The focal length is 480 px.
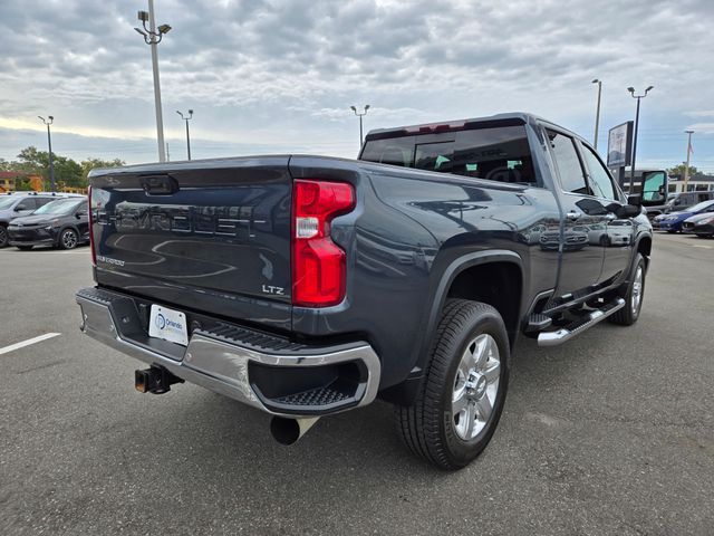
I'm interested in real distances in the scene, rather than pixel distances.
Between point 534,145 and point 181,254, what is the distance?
97.0 inches

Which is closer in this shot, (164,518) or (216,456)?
(164,518)

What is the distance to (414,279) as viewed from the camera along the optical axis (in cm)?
201

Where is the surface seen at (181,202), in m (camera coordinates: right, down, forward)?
(-0.80, -0.30, 2.17)

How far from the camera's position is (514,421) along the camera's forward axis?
298cm

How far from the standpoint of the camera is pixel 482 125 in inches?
138

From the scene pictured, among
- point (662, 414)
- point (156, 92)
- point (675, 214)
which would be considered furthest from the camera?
point (675, 214)

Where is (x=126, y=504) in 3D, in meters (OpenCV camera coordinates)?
(-1.04, 1.07, 2.17)

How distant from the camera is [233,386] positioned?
1.82 m

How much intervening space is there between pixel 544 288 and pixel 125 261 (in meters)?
2.60

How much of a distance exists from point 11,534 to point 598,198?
173 inches

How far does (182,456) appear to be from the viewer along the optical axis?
2.57 metres

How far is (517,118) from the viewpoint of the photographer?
3363mm

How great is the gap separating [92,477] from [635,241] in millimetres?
5057

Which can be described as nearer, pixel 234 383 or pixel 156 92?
pixel 234 383

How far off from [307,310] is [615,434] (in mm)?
2141

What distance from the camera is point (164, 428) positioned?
2.87 metres

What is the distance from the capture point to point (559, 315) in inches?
148

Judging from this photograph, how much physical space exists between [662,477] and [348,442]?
160 centimetres

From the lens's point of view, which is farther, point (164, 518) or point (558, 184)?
point (558, 184)

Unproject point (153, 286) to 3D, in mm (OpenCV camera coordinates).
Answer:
(-1032, 93, 2428)

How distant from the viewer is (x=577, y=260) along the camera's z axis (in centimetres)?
357

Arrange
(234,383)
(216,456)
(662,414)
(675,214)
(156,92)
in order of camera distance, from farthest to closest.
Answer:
1. (675,214)
2. (156,92)
3. (662,414)
4. (216,456)
5. (234,383)
